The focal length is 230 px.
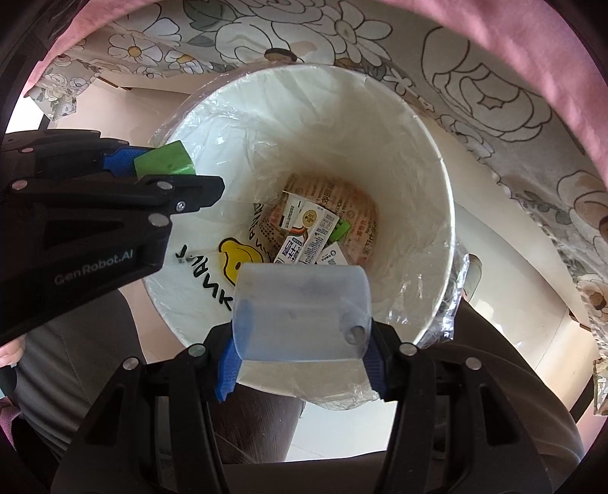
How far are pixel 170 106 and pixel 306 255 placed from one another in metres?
0.587

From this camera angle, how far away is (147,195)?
2.63 inches

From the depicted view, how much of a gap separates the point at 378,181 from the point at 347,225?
140 millimetres

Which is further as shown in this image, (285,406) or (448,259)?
(285,406)

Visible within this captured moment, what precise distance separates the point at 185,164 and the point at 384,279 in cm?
21.8

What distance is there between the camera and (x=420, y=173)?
14.7cm

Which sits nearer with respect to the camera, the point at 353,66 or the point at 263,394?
the point at 353,66

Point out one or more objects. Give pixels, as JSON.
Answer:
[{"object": "clear plastic cup", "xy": [300, 311]}]

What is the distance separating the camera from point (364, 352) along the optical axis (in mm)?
93

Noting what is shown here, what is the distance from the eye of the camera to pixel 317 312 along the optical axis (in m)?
0.089

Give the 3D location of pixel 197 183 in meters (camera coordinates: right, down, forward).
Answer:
(-0.052, -0.032, 0.104)

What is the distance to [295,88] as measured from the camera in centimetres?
15.9

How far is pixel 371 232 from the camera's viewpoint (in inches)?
15.81

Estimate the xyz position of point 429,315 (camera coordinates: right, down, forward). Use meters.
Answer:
(0.079, 0.041, 0.124)

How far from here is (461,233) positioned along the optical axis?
0.381 m

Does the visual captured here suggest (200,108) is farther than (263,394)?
No

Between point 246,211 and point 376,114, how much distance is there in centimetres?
22.7

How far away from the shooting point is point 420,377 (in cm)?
6.0
